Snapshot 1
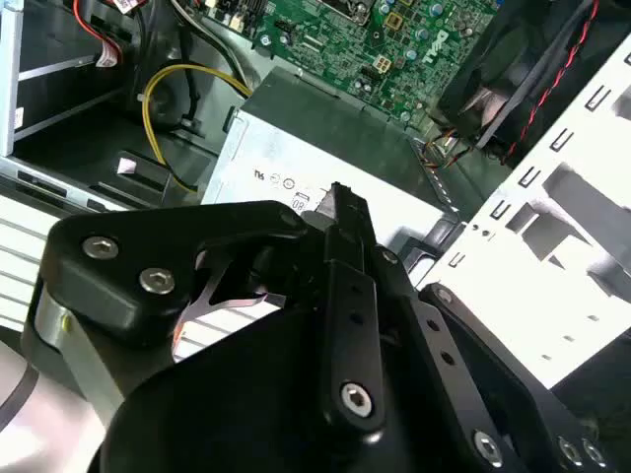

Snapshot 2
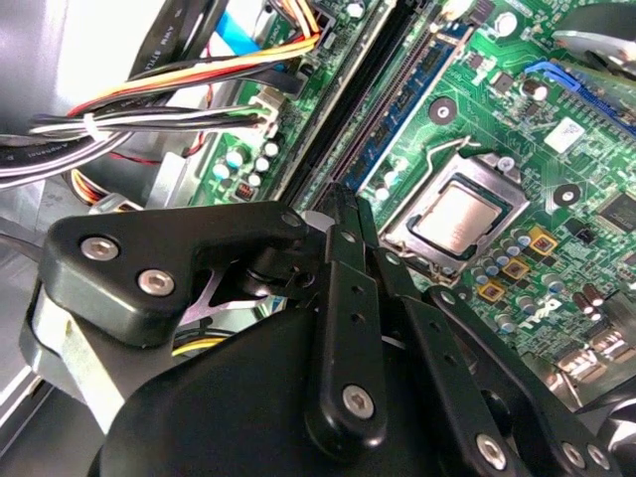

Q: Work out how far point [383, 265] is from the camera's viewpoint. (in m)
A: 0.123 meters.
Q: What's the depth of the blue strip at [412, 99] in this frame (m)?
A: 0.168 meters.
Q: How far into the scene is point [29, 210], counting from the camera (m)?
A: 0.164 meters.
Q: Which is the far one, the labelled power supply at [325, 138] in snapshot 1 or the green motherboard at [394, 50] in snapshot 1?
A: The green motherboard.
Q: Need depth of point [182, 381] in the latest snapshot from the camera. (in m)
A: 0.061 meters.
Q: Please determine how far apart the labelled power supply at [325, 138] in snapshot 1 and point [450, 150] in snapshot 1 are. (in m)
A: 0.121 meters.
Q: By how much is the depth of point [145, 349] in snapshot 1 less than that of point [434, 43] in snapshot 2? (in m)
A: 0.079 meters.
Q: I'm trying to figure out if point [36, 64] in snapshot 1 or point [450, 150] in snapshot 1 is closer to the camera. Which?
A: Point [36, 64] in snapshot 1.
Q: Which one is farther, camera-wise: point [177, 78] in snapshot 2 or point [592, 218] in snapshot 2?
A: Point [592, 218] in snapshot 2.
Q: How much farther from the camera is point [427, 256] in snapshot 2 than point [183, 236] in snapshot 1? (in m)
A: 0.115 meters.
